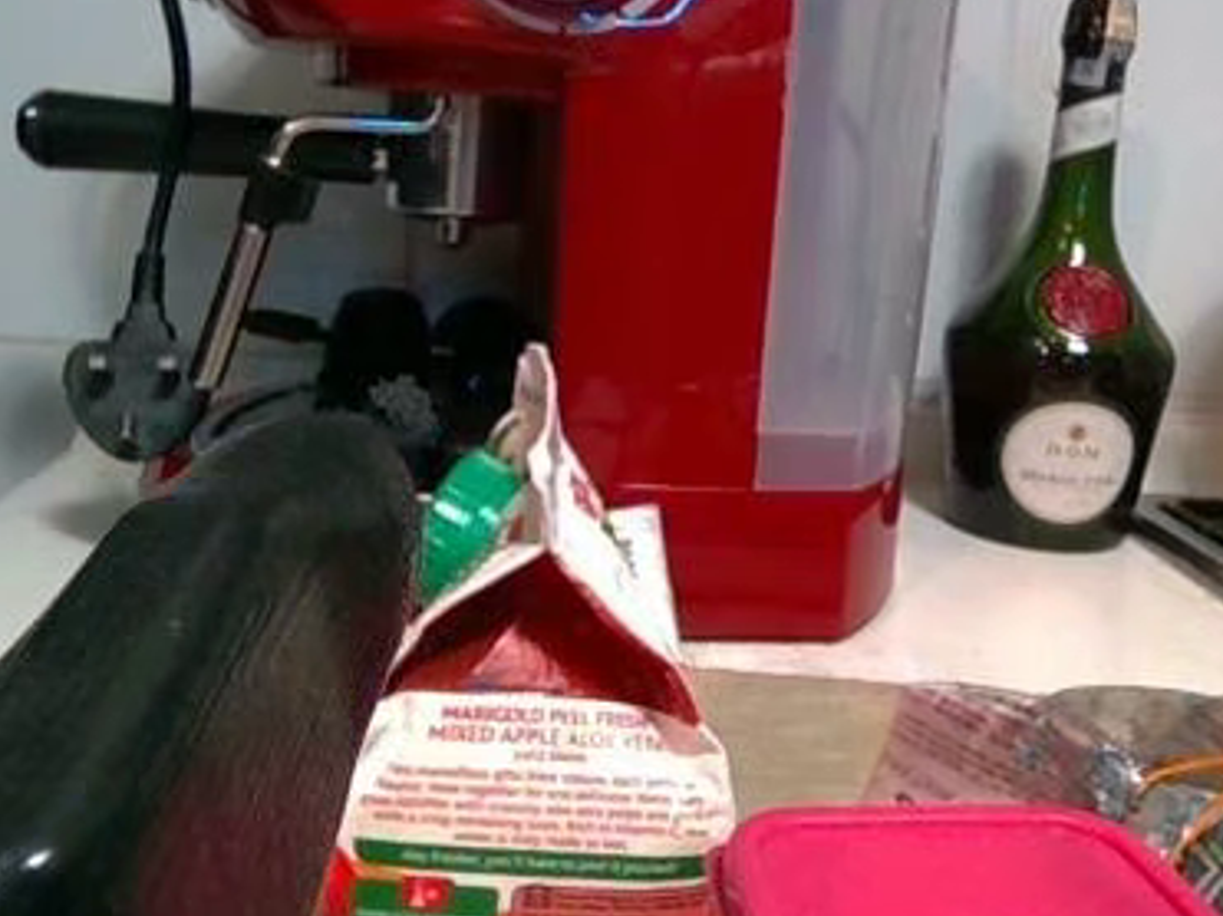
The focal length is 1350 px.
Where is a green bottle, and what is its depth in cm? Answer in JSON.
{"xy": [1063, 337], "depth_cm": 57.1}
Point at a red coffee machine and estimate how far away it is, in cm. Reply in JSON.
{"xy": [552, 156], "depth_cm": 43.6}
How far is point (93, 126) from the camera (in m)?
0.47
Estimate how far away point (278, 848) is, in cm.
7.2
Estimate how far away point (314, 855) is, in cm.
7.9
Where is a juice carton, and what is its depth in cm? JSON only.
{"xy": [525, 835], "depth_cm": 21.1}
